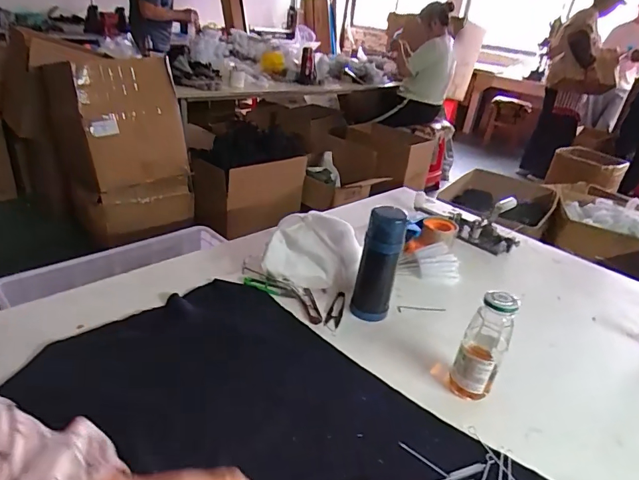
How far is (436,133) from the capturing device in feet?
9.106

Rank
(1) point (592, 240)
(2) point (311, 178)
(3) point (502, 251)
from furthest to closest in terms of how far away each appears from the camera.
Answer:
(2) point (311, 178) → (1) point (592, 240) → (3) point (502, 251)

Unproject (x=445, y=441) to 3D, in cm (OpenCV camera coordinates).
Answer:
(16.2, 25.9, 56.0)

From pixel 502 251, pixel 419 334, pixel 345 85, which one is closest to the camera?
pixel 419 334

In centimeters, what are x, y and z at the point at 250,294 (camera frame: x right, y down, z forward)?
(-12.7, 9.9, 79.4)

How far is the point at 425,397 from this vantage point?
0.640 meters

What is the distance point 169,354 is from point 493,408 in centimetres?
47.0

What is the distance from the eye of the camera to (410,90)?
107.39 inches

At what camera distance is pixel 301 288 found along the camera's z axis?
823 mm

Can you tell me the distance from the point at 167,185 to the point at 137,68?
1.595 ft

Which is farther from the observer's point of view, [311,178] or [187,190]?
[311,178]

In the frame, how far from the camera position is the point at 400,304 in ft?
2.704

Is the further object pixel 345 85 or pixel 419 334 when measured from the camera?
pixel 345 85

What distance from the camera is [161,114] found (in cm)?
184.6

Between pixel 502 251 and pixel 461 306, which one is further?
pixel 502 251

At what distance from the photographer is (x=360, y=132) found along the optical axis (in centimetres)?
273.4

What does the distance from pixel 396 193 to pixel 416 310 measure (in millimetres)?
567

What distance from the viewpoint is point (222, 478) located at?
319 mm

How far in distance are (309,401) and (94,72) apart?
5.473ft

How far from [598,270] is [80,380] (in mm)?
1100

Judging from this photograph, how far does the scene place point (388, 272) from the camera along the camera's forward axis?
733mm

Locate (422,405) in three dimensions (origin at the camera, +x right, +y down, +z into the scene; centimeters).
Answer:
(14.4, 23.4, 61.5)

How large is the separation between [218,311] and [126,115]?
1.344 m
